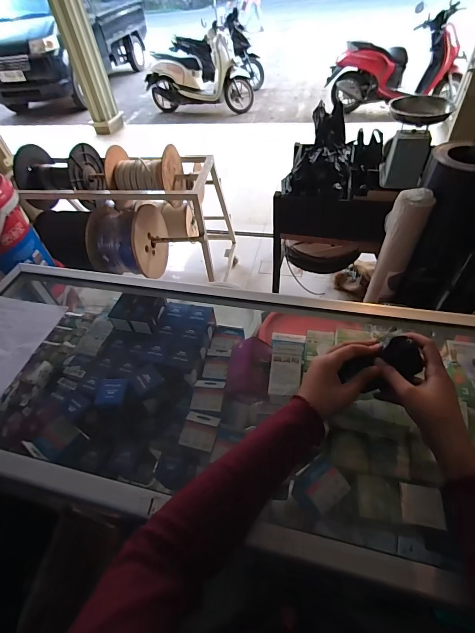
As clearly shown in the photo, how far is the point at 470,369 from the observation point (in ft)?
1.75

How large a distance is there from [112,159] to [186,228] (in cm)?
71.0

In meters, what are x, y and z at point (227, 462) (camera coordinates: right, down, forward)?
(-0.011, 0.161, 0.348)

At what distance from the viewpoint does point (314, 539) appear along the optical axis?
347 mm

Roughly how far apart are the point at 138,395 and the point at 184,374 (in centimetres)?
9.3

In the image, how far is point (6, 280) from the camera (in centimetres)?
71.8

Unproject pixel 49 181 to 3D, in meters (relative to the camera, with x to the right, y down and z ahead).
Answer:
(-0.970, -0.699, 1.624)

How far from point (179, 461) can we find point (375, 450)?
0.34 m

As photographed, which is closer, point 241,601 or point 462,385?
point 241,601

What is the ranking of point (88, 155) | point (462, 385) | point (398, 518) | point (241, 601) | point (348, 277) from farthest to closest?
point (348, 277), point (88, 155), point (462, 385), point (398, 518), point (241, 601)

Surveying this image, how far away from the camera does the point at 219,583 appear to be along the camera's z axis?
0.32 metres

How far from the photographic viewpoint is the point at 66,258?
1.72 meters

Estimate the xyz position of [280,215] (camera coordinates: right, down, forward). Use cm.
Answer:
(21.5, -50.5, 157.6)

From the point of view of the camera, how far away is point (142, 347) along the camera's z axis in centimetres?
63.8

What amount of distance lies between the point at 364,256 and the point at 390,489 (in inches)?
77.97

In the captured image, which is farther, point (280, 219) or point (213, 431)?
point (280, 219)

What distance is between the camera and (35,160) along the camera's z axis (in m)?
1.57

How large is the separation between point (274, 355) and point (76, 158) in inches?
57.30

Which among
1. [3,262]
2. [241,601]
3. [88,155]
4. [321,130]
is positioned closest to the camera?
[241,601]

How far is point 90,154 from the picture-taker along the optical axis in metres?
1.56

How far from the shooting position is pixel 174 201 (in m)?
1.48

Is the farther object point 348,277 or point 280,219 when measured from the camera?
point 348,277

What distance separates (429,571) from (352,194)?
1417mm
